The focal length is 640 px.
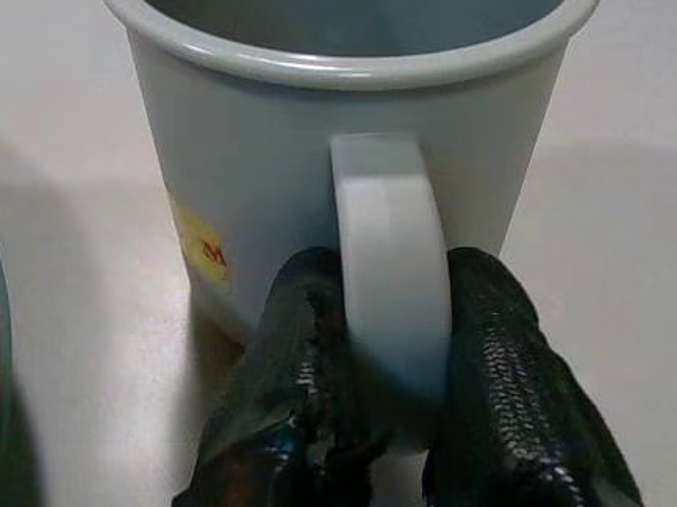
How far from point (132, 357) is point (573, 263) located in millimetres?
113

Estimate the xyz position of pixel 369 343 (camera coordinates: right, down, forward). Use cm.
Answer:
(0.3, 1.0, 7.1)

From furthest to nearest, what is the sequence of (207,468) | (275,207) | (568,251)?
(568,251), (275,207), (207,468)

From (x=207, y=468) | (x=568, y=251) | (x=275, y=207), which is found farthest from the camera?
(x=568, y=251)

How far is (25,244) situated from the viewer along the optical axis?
0.17m

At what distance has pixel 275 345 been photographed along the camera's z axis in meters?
0.07

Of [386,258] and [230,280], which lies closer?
[386,258]

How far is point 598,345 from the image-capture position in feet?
0.50

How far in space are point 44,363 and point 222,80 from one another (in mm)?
93

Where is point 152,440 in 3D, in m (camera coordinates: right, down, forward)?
(-0.038, 0.038, 0.131)

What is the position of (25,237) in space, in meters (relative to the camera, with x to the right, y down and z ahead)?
(-0.084, -0.004, 0.169)

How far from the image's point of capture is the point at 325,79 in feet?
0.25

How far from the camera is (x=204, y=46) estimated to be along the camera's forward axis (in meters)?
0.08

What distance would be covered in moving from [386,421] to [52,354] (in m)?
0.10

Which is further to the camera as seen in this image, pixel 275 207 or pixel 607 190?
pixel 607 190

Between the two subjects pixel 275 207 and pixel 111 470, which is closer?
pixel 275 207

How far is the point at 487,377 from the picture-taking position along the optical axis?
0.07 m

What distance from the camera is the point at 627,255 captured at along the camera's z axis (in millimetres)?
171

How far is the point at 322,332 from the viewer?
6.8 cm

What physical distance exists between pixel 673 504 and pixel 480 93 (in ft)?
0.32

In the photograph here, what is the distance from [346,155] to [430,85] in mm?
14

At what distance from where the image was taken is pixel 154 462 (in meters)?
0.13

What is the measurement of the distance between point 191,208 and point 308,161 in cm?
3.3
